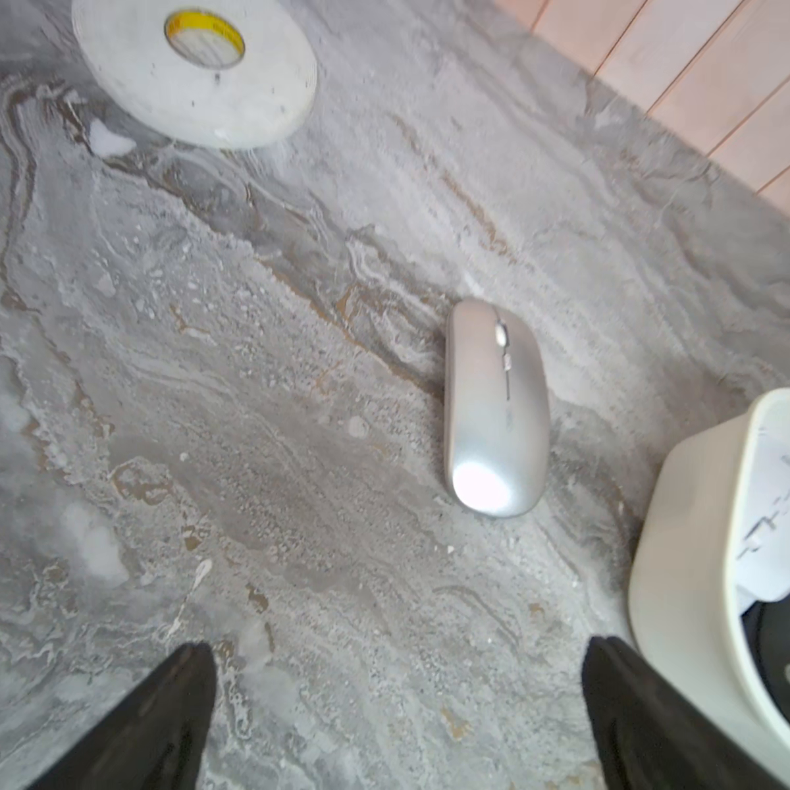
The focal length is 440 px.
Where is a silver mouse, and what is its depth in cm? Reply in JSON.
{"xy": [496, 382], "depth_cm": 21.8}
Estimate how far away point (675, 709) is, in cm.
7.0
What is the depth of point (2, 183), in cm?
19.3
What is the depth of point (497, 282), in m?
0.27
